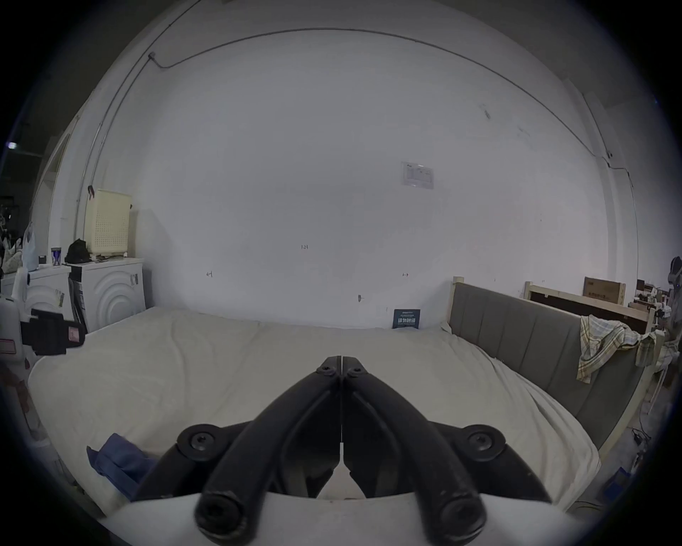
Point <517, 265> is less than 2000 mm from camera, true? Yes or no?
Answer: yes
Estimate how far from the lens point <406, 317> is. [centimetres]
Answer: approximately 121.4 cm
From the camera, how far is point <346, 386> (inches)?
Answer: approximately 3.4 in
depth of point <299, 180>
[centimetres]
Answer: approximately 111.5 cm
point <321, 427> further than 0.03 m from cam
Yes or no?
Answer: yes
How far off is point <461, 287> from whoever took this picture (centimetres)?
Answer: approximately 104.0 cm
